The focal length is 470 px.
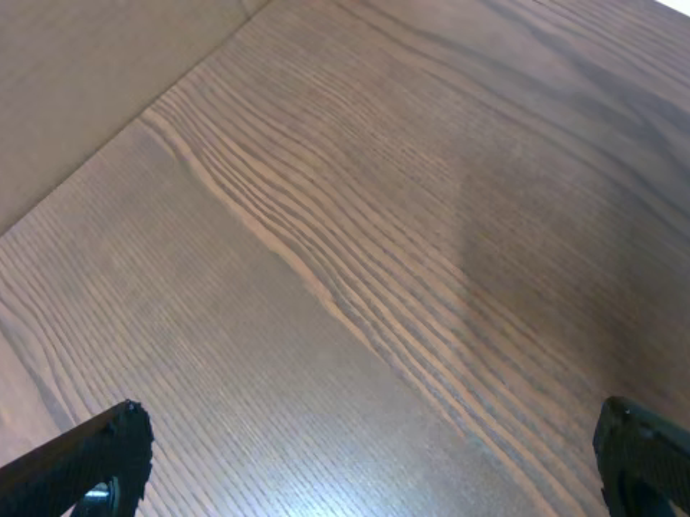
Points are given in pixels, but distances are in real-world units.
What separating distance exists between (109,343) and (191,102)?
0.21m

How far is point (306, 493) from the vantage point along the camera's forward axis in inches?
11.25

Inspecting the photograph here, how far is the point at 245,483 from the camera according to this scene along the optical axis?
295mm

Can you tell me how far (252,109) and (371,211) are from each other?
0.476ft

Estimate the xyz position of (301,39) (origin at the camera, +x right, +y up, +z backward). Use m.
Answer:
(-0.038, 0.194, -0.414)

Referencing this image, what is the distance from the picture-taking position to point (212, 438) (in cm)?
30.9

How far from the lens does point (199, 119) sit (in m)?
0.41

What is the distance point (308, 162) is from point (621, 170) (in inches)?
8.95

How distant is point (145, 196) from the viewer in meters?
0.39

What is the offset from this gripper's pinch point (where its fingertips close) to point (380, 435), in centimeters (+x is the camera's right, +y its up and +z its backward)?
(1.9, -7.6, -19.3)

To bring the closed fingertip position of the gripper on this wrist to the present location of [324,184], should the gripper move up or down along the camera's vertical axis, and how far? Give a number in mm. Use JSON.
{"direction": "up", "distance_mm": 90}

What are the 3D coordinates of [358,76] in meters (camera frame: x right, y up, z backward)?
(0.012, 0.151, -0.387)

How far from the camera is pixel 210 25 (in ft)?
1.37

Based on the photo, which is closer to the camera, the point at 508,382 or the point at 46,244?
the point at 508,382

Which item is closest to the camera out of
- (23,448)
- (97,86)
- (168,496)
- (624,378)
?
(624,378)

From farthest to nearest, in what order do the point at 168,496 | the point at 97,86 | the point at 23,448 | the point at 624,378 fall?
the point at 97,86
the point at 23,448
the point at 168,496
the point at 624,378

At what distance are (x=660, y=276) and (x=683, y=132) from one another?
0.11 metres

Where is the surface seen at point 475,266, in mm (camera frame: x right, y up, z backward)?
(88, -5, -313)

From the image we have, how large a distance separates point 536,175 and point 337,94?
0.17 metres

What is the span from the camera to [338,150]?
0.37 meters

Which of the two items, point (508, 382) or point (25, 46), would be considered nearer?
point (508, 382)

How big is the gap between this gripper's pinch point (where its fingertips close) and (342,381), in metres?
0.21

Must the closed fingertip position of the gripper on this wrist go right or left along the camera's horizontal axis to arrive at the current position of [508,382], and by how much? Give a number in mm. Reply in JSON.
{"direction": "right", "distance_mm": 98}

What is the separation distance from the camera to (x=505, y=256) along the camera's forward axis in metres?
0.31

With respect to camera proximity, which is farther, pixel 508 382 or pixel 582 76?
pixel 582 76

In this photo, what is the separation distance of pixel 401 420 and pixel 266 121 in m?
0.26

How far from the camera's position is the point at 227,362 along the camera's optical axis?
32.5cm
